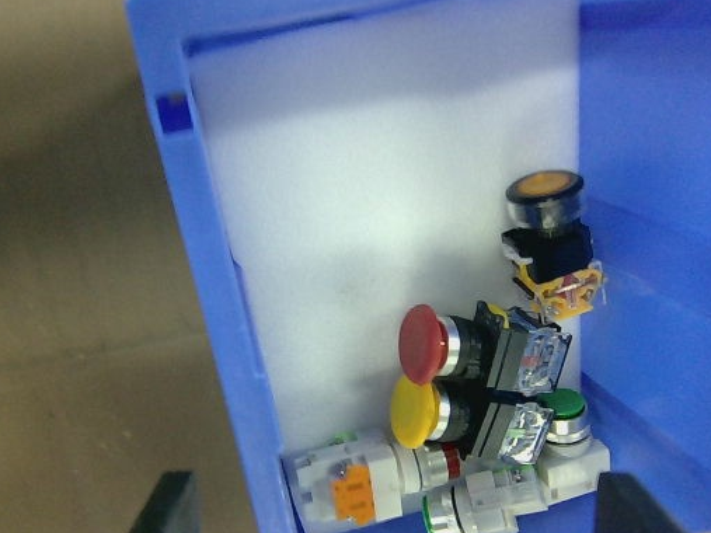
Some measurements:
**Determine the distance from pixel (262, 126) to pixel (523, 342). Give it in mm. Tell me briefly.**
distance from pixel (262, 126) to pixel (523, 342) is roughly 161 mm

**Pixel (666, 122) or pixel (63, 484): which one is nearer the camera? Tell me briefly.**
Between pixel (666, 122) and pixel (63, 484), the one closer to the camera is pixel (666, 122).

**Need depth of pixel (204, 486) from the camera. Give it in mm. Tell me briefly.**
Pixel (204, 486) appears at a camera distance of 361 mm.

